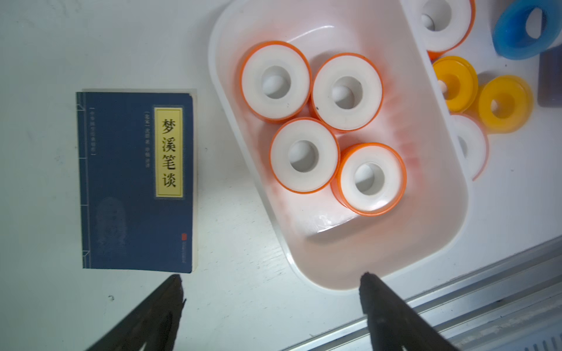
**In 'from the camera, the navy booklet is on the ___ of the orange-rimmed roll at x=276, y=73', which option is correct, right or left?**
Left

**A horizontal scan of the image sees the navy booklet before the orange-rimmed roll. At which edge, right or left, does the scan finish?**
Right

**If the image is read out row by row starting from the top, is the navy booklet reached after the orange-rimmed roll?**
Yes

